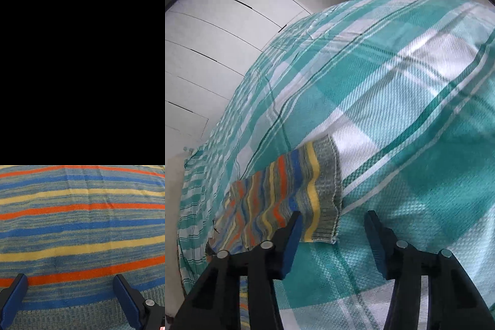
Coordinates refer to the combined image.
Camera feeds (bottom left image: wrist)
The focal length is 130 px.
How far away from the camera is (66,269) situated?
4.81 inches

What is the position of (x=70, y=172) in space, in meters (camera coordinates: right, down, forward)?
(-0.015, -0.109, 0.168)

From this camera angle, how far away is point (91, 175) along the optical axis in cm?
17.0

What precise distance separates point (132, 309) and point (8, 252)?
0.124 metres

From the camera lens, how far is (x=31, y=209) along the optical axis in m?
0.140

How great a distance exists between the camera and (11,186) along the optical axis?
148 mm

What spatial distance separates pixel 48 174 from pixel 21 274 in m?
0.143

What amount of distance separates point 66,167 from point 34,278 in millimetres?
161

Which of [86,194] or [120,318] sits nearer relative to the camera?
[120,318]

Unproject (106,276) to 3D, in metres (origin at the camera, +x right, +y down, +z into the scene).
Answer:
(0.024, 0.028, 0.124)

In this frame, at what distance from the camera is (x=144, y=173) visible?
0.191 meters

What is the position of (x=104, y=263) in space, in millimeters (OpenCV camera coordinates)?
(22, 16, 128)

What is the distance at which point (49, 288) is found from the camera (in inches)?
4.48

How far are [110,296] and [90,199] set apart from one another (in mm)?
114

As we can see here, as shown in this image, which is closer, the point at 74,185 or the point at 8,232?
the point at 8,232

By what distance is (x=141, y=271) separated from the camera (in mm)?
129

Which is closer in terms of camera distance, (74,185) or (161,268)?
(161,268)

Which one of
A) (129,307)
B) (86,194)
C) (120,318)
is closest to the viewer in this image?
(129,307)

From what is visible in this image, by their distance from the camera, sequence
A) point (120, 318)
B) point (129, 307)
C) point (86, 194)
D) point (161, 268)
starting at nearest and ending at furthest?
point (129, 307), point (120, 318), point (161, 268), point (86, 194)

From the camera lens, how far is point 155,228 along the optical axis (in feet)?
0.495

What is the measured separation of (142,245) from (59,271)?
0.316 feet

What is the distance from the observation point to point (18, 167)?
0.527 ft
